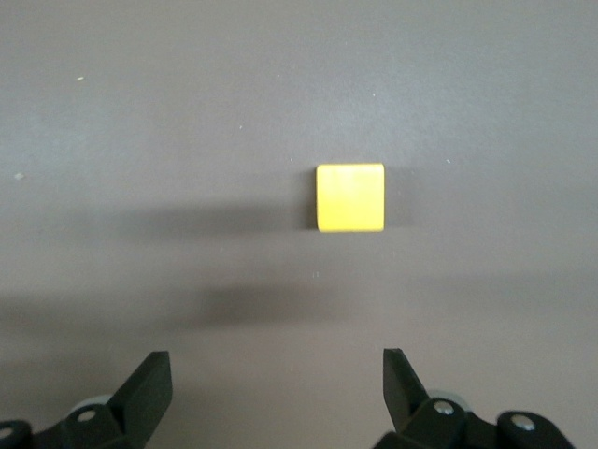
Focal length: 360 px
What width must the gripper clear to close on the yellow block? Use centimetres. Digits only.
4.8
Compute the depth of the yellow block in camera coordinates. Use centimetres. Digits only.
26.3
